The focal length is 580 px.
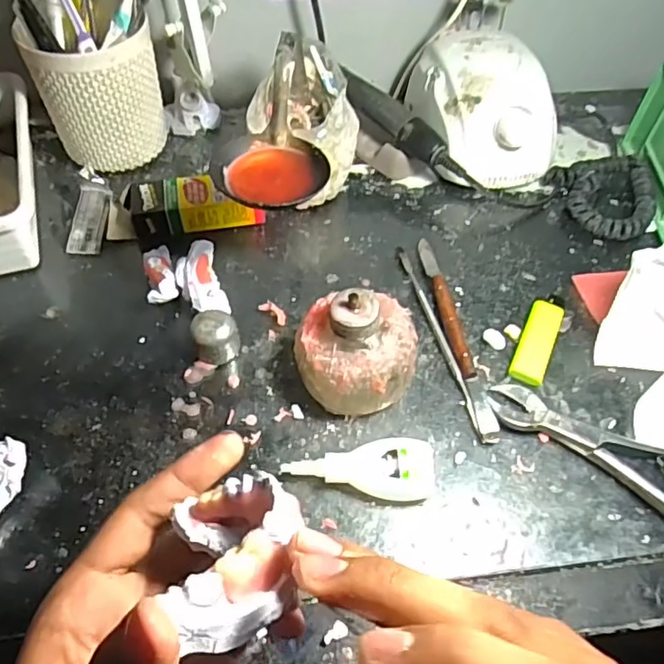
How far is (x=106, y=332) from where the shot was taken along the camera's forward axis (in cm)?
40.5

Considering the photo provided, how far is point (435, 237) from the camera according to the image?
468 mm

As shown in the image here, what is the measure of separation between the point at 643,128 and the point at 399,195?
22.7 cm

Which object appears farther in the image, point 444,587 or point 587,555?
point 587,555

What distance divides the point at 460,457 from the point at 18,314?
0.322 metres

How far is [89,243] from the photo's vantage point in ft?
1.467

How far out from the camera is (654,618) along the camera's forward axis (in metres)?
0.309

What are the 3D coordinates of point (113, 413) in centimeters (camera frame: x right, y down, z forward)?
(-13.9, 5.2, 36.7)

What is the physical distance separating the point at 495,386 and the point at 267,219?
224mm

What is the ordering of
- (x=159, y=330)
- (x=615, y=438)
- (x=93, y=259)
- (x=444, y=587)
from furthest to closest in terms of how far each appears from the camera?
(x=93, y=259)
(x=159, y=330)
(x=615, y=438)
(x=444, y=587)

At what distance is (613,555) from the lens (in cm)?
32.8

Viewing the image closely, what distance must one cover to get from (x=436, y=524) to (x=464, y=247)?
0.226m

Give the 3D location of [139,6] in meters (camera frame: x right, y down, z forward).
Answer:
(-0.141, -0.239, 0.422)

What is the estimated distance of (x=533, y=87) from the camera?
0.476 m

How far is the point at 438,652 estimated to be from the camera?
0.137 m

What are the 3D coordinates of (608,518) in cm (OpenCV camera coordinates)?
(16.2, 10.9, 33.7)

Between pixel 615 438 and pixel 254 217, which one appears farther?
pixel 254 217

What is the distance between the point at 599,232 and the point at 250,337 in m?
0.294

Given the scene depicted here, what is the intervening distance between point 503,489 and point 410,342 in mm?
104

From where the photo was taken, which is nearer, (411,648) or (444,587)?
(411,648)

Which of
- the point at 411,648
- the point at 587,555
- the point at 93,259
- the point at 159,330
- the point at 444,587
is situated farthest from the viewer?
the point at 93,259

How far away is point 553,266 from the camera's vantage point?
1.487 ft

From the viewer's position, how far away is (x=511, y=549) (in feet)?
1.073
